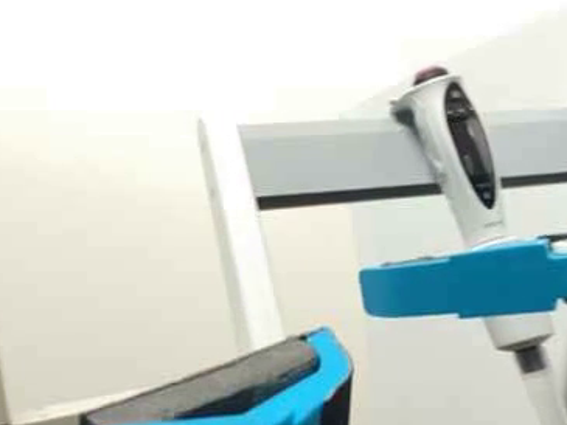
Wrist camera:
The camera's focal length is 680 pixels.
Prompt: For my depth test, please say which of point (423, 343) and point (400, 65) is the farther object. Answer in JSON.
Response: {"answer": "point (400, 65)"}

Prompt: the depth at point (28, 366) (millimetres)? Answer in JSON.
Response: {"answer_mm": 787}

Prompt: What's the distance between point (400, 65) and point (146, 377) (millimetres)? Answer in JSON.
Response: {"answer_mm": 577}

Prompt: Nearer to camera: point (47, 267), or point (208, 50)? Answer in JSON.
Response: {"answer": "point (47, 267)"}

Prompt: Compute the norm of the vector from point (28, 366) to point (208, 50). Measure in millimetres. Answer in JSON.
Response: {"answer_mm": 477}

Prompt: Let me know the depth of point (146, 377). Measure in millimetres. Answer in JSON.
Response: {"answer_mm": 821}

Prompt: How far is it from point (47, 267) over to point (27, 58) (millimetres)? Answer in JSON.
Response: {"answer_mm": 269}

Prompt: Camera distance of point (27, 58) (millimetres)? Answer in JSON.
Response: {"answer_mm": 862}

